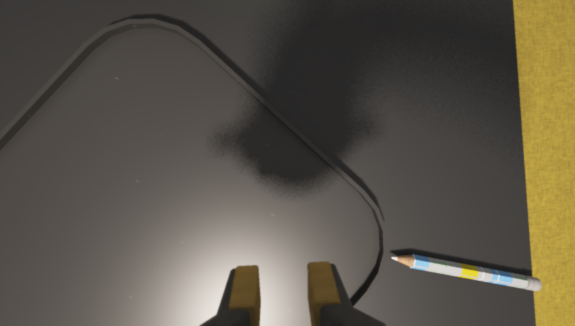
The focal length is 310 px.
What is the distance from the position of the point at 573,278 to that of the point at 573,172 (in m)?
0.34

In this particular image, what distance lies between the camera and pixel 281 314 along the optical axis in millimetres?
211

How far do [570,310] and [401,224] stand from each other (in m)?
1.23

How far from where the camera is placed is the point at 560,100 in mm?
979

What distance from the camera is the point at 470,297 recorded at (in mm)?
225

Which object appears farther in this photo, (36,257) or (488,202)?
(488,202)

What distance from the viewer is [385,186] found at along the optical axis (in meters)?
0.22

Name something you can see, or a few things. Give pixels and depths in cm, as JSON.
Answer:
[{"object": "pencil", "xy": [470, 272], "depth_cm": 21.5}, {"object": "tray", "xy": [167, 193], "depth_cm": 20.3}]

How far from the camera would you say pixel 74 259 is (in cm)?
20.0

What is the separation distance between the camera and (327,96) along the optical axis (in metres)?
0.21

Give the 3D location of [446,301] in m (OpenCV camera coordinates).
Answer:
(0.115, 0.099, 0.224)

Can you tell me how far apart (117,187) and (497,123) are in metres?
0.27

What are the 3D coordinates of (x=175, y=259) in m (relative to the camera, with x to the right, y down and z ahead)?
(-0.074, 0.064, 0.205)

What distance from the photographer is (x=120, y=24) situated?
0.626ft

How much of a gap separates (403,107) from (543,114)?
1.05 meters

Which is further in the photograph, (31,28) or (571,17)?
(571,17)

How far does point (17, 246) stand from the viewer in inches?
7.75

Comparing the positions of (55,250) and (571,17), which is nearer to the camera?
(55,250)
